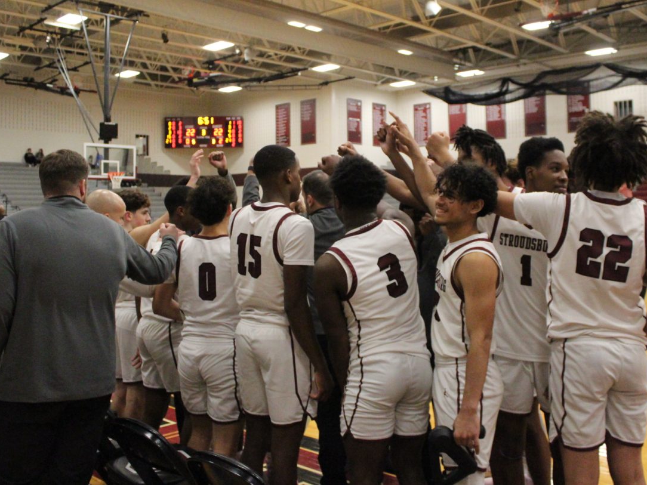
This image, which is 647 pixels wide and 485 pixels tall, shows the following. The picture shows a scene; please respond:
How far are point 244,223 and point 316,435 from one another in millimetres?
2163

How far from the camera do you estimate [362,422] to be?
2.36 metres

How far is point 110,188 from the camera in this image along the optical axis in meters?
16.4

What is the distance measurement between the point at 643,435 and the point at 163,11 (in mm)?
11710

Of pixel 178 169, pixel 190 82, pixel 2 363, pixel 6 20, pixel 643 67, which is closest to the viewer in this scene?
pixel 2 363

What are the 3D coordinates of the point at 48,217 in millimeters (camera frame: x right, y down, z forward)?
(-1084, -99, 2483)

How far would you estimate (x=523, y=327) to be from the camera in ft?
8.49

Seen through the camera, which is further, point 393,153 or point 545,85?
point 545,85

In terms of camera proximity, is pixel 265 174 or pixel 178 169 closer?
pixel 265 174

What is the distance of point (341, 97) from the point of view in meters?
20.7

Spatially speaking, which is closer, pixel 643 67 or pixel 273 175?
pixel 273 175

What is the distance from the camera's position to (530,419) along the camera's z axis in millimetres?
2943

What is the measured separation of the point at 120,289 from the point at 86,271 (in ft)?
3.30

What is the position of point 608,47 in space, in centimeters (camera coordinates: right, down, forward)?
(720, -493, 1571)

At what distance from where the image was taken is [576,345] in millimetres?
2278

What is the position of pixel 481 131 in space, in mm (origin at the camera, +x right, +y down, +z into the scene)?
(741, -521, 2928)

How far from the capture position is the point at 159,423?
373 centimetres

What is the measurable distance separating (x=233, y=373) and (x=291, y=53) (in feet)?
47.7

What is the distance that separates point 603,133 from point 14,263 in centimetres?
229

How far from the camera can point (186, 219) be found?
3505 millimetres

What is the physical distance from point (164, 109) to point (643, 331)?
23.1 meters

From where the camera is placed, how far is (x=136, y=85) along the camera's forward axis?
73.8 feet

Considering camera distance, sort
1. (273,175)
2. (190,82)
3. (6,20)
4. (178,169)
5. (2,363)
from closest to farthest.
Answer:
(2,363), (273,175), (6,20), (190,82), (178,169)
